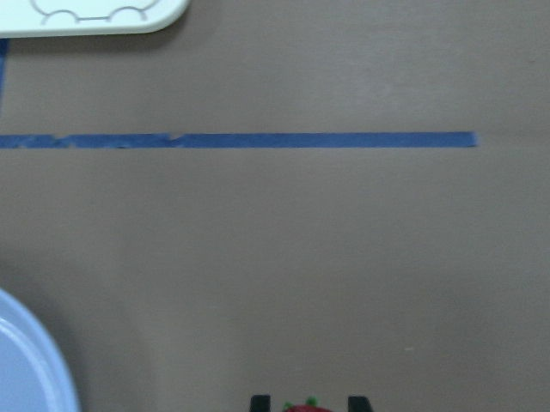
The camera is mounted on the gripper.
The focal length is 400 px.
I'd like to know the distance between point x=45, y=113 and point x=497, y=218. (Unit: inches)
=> 12.0 inches
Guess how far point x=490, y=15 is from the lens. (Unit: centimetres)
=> 26.2 centimetres
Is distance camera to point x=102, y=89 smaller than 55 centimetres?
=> yes
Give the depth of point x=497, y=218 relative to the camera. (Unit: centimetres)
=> 23.7 centimetres
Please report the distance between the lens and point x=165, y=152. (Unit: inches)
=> 10.4 inches
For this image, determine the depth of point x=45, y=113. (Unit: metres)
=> 0.278 metres
